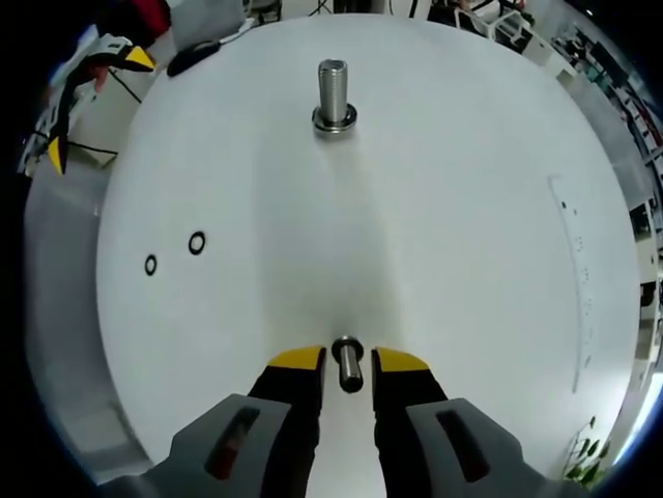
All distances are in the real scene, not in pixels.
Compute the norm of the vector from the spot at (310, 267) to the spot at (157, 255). Around 14.1 cm
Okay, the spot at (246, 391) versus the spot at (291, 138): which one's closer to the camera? The spot at (246, 391)
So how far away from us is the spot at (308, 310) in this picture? Around 13.8 cm
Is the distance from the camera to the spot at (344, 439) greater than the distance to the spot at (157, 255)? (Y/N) N
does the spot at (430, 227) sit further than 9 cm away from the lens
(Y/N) Y
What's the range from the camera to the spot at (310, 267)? Around 14.4 cm
